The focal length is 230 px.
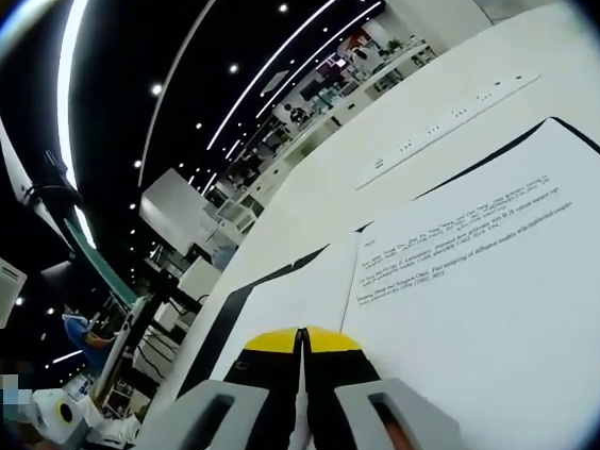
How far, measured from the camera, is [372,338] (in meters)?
0.098

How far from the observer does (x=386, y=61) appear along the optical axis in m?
3.252

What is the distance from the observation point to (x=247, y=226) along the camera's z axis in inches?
127.48

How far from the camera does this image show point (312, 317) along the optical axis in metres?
0.152

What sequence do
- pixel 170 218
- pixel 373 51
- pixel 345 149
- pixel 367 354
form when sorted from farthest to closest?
pixel 170 218 > pixel 373 51 > pixel 345 149 > pixel 367 354

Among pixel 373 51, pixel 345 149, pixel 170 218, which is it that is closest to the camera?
pixel 345 149

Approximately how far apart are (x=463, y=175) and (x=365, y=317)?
126 millimetres

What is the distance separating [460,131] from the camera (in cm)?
17.0

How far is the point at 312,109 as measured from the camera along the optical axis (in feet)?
16.804

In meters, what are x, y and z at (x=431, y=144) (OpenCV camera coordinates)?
(0.141, -0.088, 0.201)

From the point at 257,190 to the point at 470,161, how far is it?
2.752 m

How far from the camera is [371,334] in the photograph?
0.329 feet

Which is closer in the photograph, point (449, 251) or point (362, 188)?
point (449, 251)

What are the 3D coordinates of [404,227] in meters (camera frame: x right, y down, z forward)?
(0.070, 0.001, 0.140)

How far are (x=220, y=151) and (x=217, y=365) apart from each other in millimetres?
5910

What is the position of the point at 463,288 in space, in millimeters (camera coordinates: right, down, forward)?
(71, 27, 76)

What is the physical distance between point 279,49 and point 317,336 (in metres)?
5.356

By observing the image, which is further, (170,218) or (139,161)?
(170,218)

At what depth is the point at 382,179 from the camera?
23.9cm

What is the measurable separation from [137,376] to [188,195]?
388.0 centimetres

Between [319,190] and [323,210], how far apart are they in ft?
0.317

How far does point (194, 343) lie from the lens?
34.3cm
